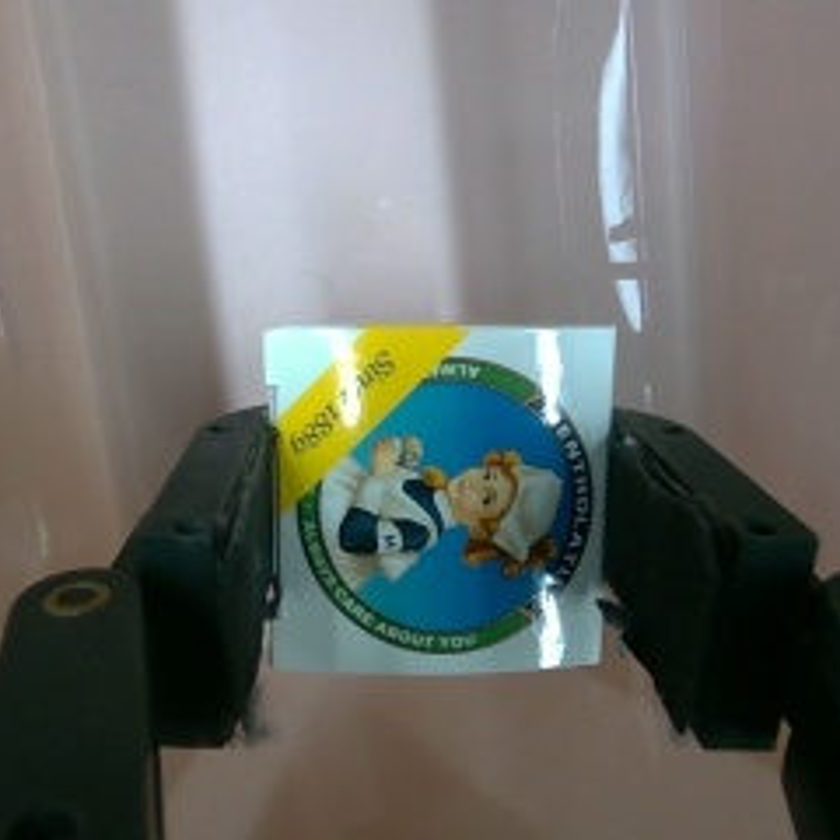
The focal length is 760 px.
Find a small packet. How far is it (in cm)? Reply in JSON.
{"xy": [439, 421], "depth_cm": 10.1}
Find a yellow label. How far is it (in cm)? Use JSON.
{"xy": [390, 358], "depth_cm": 10.1}
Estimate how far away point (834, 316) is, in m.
0.184
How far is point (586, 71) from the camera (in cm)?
17.1
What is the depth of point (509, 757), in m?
0.198
